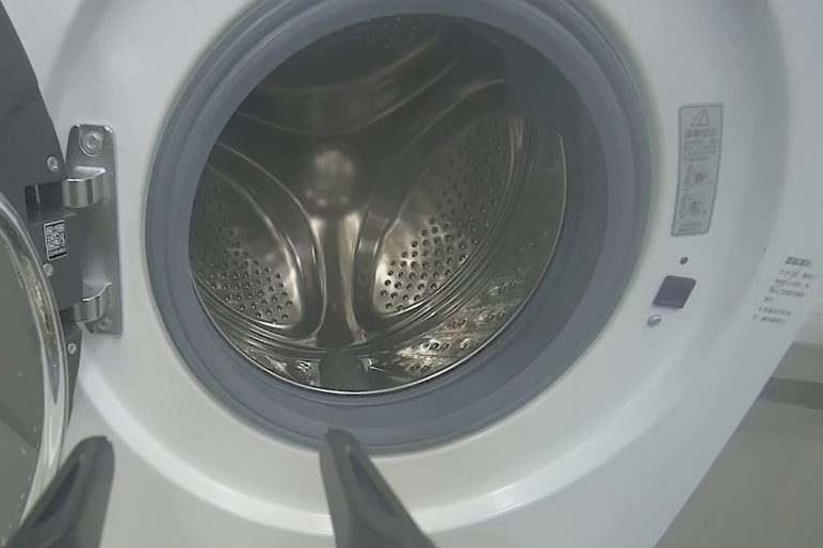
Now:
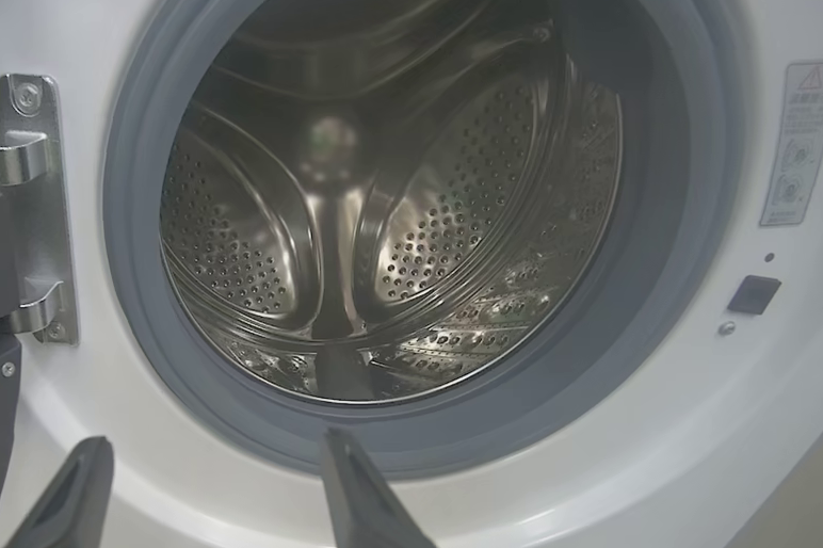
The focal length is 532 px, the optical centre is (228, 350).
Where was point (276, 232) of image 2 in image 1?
[284, 252]
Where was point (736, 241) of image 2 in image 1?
[653, 247]
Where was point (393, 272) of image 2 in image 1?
[390, 286]
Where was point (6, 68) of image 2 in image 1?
[77, 120]
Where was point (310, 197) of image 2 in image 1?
[314, 220]
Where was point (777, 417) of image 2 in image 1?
[705, 397]
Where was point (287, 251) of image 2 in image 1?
[293, 268]
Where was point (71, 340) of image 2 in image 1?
[116, 332]
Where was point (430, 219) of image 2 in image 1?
[421, 238]
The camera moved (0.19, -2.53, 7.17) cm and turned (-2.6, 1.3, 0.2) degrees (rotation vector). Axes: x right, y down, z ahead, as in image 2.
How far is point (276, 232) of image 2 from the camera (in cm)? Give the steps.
Same point in image 1: (284, 252)
Lens distortion: small
Corrected for the turn = (284, 252) rotated by (2.6, -1.3, -0.2) degrees = (272, 227)
Disparity in y = 227 - 232 = -5 px, too small to triangulate
Estimated depth: about 60.4 cm
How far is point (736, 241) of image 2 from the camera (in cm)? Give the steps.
Same point in image 1: (653, 247)
Lens distortion: too large to triangulate
Estimated depth: about 26.6 cm
